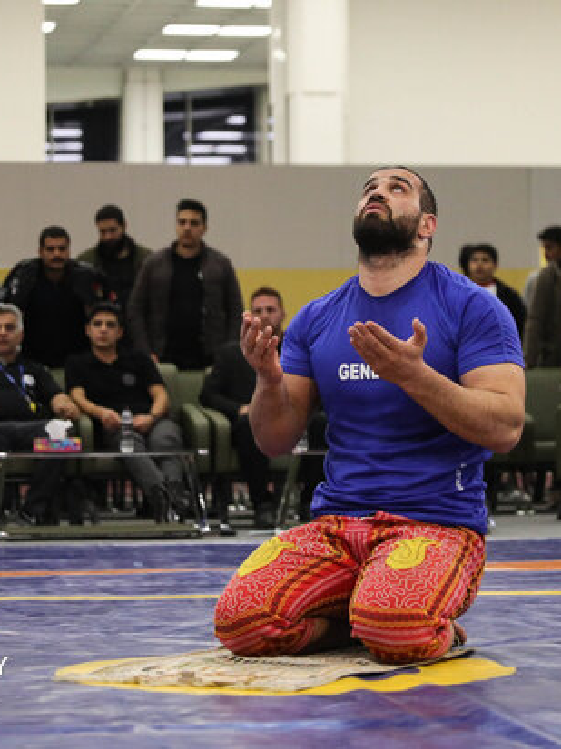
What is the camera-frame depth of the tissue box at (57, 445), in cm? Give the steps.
Opposite edges: (33, 445), (81, 445)
Real size across the view ≈ 25.8 cm
Size in pixels = 81 - 33 = 48 px
Focal length ≈ 1650 px
Distance = focal length × real size / size in pixels = 1650 × 25.8 / 48 = 886.9 cm
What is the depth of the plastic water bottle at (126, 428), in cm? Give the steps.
Opposite edges: (127, 408), (127, 453)
Real size across the view ≈ 24.4 cm
Size in pixels = 453 - 408 = 45 px
Distance = focal length × real size / size in pixels = 1650 × 24.4 / 45 = 894.7 cm
